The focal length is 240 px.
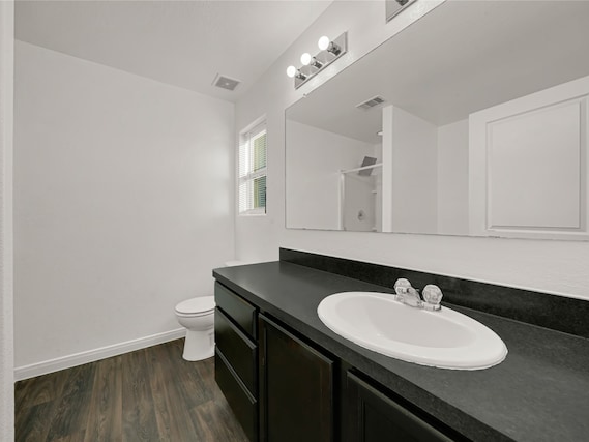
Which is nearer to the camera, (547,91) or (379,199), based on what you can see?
(547,91)

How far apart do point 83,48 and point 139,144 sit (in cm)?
75

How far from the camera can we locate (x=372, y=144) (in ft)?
4.09

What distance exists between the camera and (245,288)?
1.12 meters

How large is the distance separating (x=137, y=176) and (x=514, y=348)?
103 inches

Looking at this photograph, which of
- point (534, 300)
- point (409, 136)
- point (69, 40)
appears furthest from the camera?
point (69, 40)

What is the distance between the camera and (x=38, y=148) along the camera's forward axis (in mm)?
1760

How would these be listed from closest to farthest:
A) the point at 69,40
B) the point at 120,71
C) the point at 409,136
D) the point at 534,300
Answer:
1. the point at 534,300
2. the point at 409,136
3. the point at 69,40
4. the point at 120,71

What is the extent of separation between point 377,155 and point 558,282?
0.78 metres

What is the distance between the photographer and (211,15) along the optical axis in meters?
1.57

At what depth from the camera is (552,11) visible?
76 cm

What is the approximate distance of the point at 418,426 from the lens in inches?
19.2

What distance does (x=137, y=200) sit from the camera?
7.09 feet

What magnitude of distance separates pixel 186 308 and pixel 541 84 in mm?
2345

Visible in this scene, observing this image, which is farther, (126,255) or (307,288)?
(126,255)

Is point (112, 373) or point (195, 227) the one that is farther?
point (195, 227)

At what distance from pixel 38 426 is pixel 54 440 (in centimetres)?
18

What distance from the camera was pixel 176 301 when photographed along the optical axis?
235cm

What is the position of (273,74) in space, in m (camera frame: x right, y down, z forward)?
(-0.18, -1.24, 2.05)

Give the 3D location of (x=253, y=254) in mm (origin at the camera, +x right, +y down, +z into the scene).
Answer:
(-416, 326, 2362)

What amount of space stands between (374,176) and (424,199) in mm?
281

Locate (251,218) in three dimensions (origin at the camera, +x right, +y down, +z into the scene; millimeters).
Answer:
(-442, -19, 2394)

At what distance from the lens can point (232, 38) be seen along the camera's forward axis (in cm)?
177
